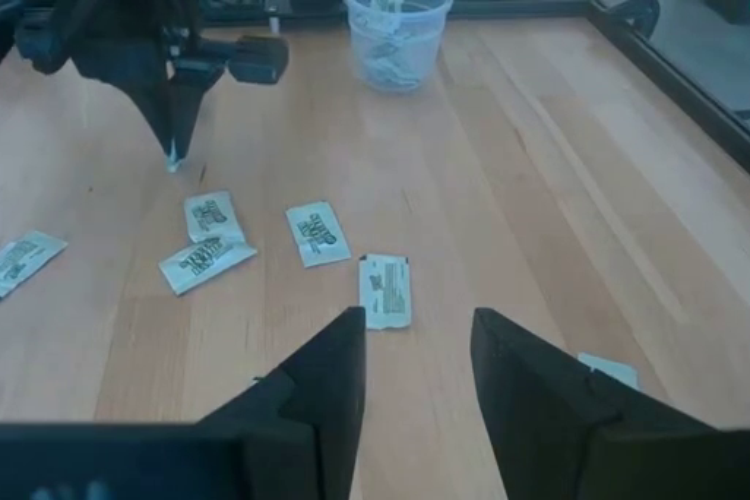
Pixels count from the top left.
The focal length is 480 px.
1. how wide would u say the packet is
[1] 16 millimetres
[2] 166 millimetres
[3] 76 millimetres
[4] 34 millimetres
[4] 34 millimetres
